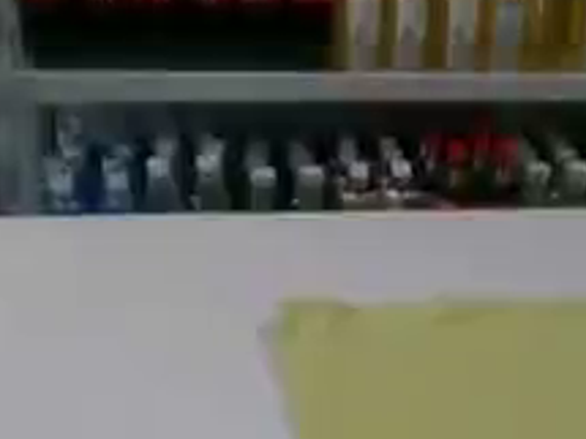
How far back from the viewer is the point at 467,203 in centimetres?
137.9

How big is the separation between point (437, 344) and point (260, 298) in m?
0.110

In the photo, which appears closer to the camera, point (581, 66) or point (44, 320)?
point (44, 320)

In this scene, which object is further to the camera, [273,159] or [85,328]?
[273,159]

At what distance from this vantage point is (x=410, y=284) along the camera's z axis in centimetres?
53.7

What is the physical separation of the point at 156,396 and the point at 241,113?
3.655 ft

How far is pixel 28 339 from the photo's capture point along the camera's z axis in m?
0.480

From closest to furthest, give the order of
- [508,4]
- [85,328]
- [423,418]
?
[423,418] < [85,328] < [508,4]

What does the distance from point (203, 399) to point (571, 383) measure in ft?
0.589

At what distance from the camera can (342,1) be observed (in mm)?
1291

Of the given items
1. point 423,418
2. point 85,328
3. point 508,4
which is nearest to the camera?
point 423,418

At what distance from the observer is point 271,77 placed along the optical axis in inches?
50.06

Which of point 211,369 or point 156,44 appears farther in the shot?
point 156,44

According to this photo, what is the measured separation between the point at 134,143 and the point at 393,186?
1.380 feet

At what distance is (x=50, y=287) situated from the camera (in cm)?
53.5

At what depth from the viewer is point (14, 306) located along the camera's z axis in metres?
0.514

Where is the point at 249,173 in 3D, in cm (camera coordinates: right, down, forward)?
(-6.1, -6.6, 136.9)

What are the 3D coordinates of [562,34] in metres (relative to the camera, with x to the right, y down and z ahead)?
(0.401, -0.272, 1.337)

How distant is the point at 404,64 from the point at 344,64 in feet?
0.284

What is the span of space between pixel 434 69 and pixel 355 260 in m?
0.819

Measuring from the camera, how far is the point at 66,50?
1307 millimetres

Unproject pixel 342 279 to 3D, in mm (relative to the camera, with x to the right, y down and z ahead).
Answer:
(31, 37, 542)

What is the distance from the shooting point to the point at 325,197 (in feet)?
4.532
